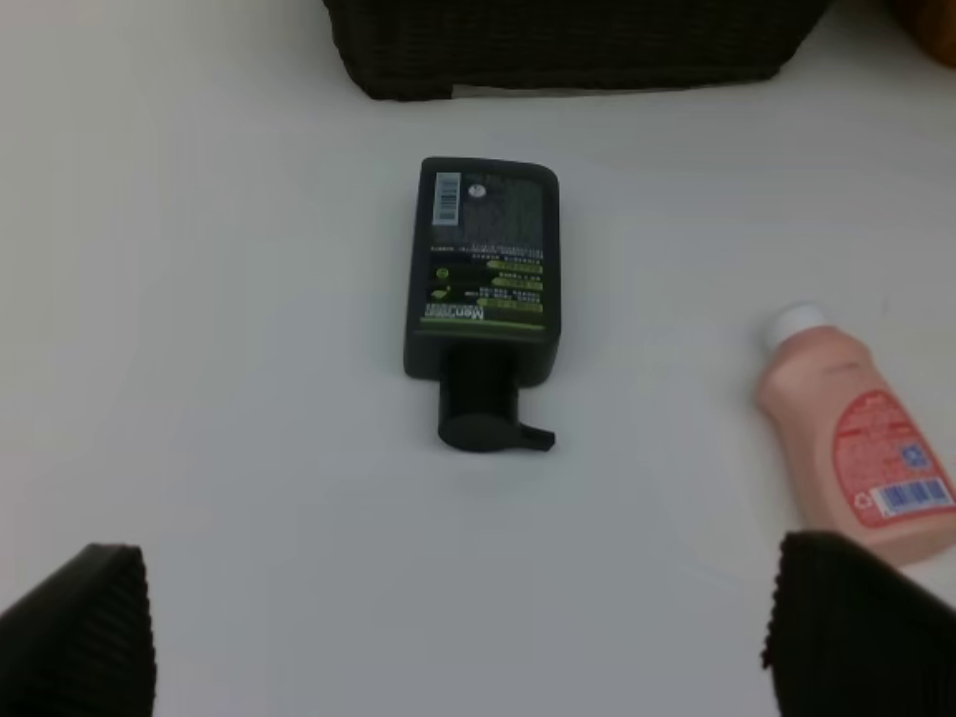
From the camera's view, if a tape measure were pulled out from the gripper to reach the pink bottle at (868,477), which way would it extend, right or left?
right
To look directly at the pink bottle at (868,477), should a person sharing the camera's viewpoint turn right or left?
right
